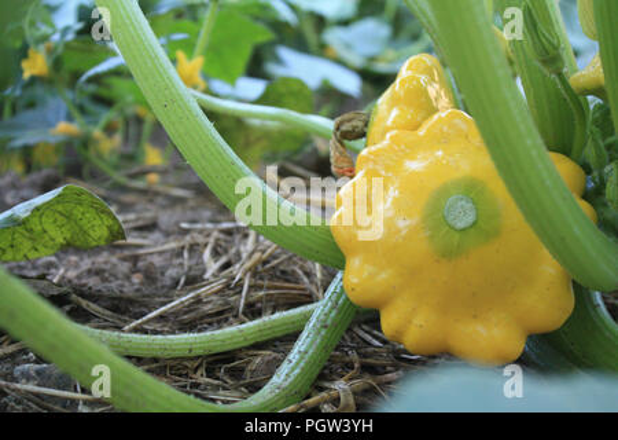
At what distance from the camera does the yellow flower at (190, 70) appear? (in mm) 933
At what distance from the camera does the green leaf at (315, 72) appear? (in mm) 1302
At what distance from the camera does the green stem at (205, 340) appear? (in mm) 679
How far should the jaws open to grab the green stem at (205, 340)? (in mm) 14
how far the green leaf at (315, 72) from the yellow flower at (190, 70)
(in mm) 393
